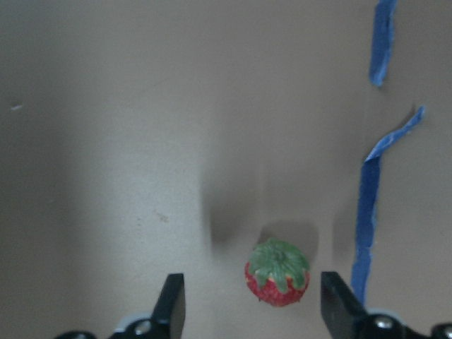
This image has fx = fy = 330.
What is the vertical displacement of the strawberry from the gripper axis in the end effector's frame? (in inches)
0.3 up
